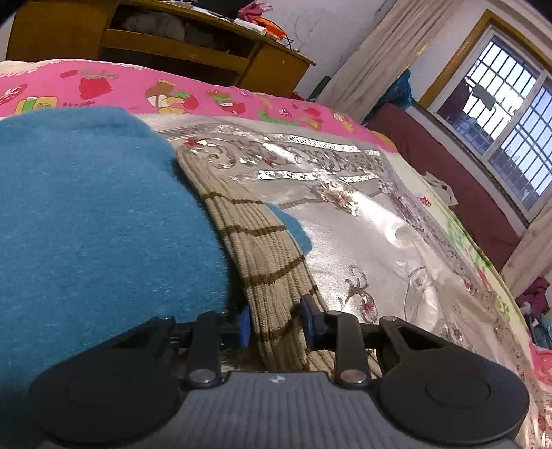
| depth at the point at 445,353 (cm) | 6.2 |
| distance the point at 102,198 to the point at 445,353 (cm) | 15.8 |
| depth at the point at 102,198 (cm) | 10.7 |
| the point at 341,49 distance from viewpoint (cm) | 166.8 |
